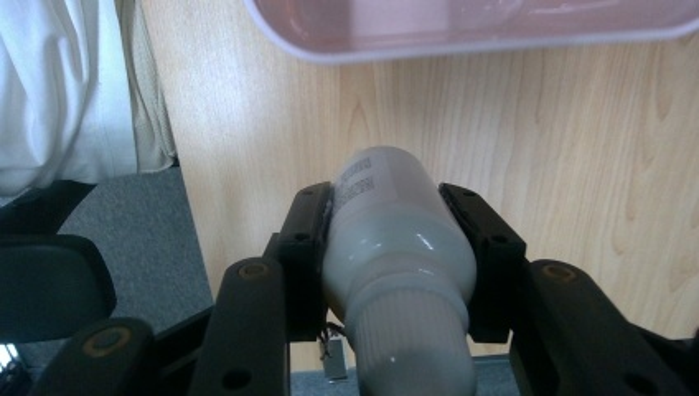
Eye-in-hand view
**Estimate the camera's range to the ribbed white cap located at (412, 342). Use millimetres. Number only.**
57

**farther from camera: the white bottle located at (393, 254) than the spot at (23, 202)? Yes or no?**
no

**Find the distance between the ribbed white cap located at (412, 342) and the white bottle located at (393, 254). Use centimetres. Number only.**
1.8

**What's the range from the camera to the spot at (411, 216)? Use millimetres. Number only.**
73

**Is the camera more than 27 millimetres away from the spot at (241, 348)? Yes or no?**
yes

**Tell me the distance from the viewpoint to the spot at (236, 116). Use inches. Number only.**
9.4

